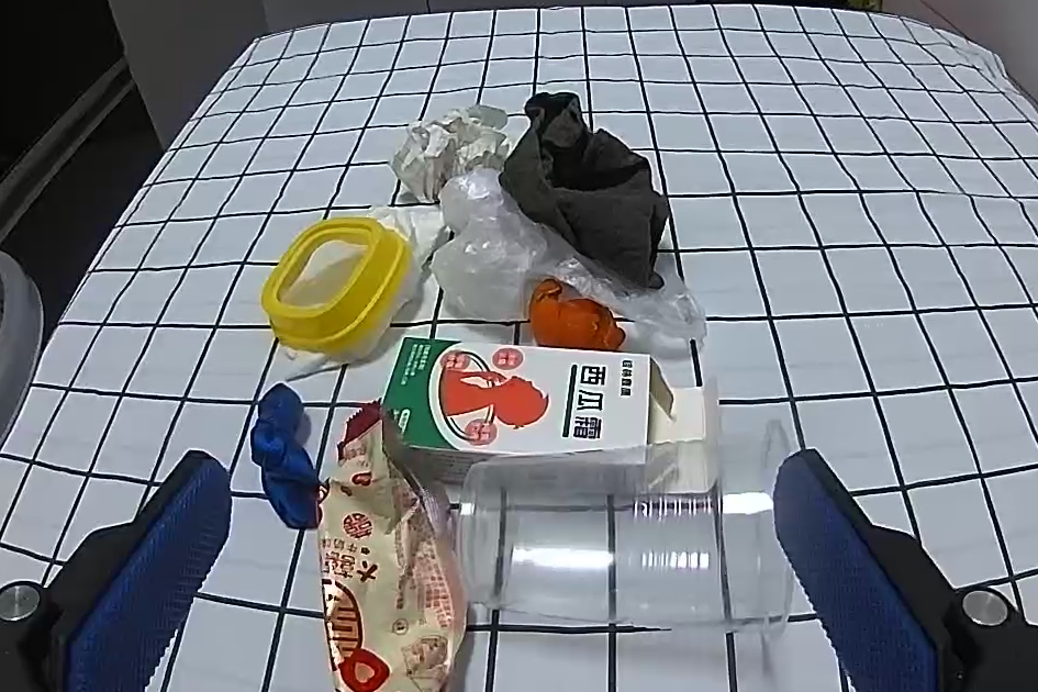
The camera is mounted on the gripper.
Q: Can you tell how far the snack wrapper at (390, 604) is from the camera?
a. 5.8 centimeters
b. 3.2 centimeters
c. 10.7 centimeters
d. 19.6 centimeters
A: d. 19.6 centimeters
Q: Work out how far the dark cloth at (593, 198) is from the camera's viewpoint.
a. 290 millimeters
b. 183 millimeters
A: a. 290 millimeters
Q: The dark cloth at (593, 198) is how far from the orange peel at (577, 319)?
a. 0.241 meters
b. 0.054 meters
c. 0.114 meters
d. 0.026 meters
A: b. 0.054 meters
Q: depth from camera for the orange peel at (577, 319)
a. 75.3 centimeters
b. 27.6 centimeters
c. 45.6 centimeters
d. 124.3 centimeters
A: b. 27.6 centimeters
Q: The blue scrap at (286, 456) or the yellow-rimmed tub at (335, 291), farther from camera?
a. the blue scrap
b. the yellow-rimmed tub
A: b. the yellow-rimmed tub
